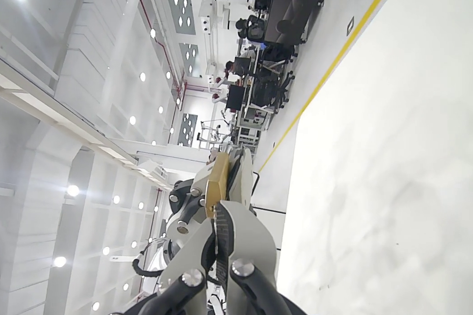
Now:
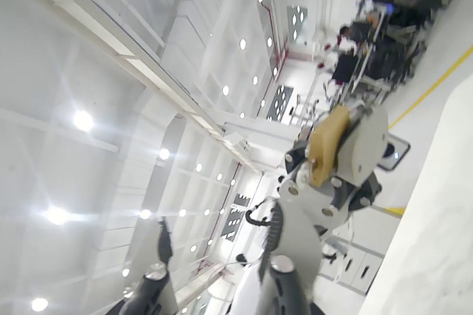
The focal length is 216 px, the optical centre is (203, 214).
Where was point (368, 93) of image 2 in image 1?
[257, 117]
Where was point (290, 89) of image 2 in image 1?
[195, 116]
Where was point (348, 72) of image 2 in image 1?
[238, 100]
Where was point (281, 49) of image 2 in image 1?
[180, 81]
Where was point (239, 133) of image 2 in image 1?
[153, 161]
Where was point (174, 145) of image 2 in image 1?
[83, 179]
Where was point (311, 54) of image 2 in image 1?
[207, 85]
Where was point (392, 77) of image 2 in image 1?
[273, 103]
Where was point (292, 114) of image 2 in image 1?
[199, 139]
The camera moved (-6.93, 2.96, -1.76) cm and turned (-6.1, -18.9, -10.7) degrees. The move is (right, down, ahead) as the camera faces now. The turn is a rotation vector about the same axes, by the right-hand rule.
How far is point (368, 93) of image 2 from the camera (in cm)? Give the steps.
In image 1: (257, 117)
Lens distortion: too large to triangulate
Depth ≈ 413.0 cm
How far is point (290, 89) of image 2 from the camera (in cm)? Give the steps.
In image 1: (195, 116)
Lens distortion: small
With the camera's turn undone = (195, 116) rotated by (6.1, 18.9, 10.7) degrees = (293, 87)
Disparity in x = 293 - 290 = 3 px, too small to triangulate
Depth ≈ 571.2 cm
